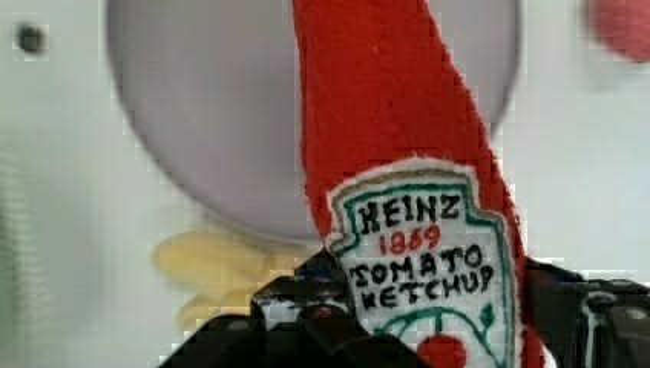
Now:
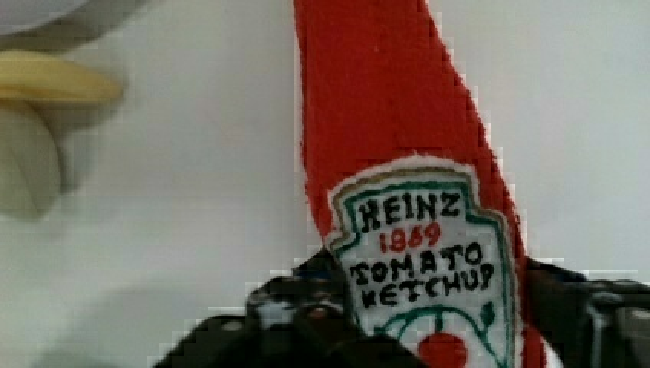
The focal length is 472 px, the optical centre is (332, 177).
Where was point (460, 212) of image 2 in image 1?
moved
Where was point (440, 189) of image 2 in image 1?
moved
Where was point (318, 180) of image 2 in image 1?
moved
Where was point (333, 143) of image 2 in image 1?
moved
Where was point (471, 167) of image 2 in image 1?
moved
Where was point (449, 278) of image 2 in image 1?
moved
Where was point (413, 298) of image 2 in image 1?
moved
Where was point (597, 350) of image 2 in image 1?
on the gripper
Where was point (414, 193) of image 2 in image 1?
moved
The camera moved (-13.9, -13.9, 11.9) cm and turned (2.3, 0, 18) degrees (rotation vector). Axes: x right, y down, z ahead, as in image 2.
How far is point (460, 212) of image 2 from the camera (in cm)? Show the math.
Match in image 1: it moved, so can't triangulate
Estimated depth: about 14.3 cm
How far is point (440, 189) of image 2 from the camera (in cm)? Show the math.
Match in image 1: it moved, so can't triangulate
Estimated depth: about 14.3 cm
